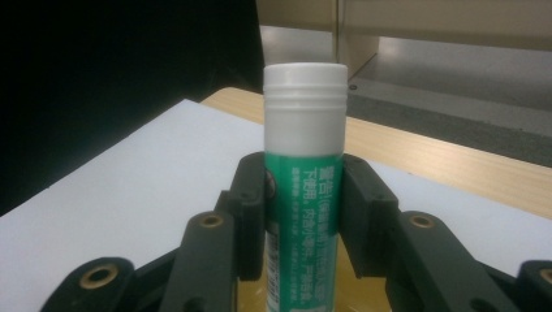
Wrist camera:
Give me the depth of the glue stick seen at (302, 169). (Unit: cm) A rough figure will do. The camera is 8 cm from the glue stick seen at (302, 169).
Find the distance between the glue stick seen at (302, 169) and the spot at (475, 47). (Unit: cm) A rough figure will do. Straight line: 244 cm.
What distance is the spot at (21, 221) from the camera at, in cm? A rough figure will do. 34 cm, roughly.
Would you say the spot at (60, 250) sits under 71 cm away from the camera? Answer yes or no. Yes
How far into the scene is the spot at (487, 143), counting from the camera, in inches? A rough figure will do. The camera is 50 in from the spot at (487, 143).
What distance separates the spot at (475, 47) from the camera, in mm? About 1942 mm from the camera.
